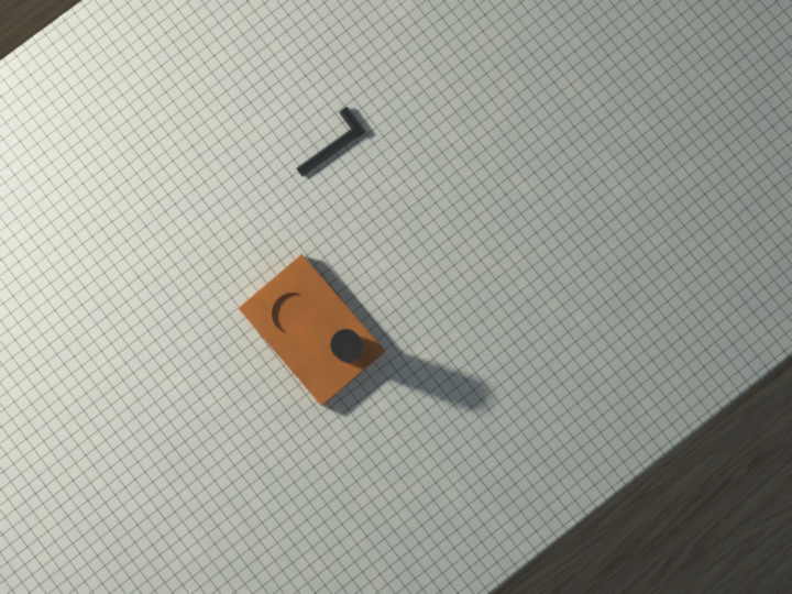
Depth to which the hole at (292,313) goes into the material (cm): 0.4 centimeters
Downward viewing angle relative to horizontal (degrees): 85°
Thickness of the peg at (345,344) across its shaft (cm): 2.2 centimeters
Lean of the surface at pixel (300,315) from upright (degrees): 90°
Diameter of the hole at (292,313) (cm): 3.1 centimeters
